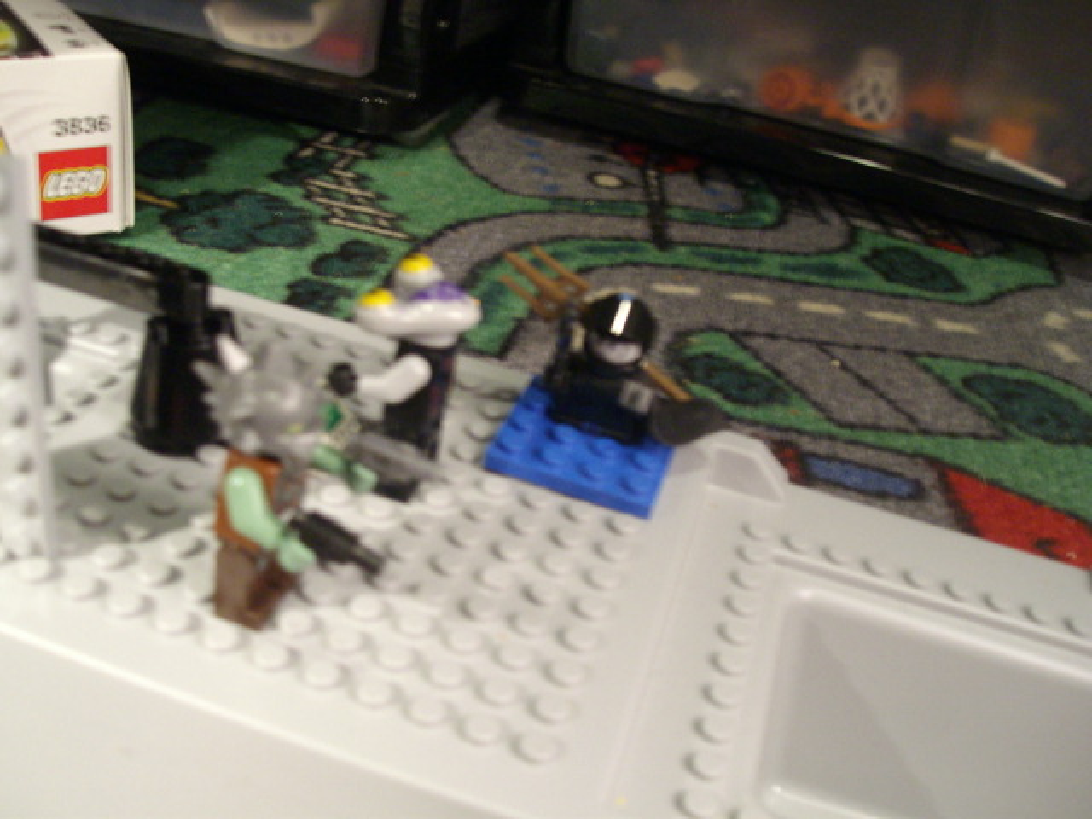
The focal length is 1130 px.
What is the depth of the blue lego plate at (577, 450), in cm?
22.0
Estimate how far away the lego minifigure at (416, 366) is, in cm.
19.5
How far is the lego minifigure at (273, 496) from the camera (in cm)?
16.0
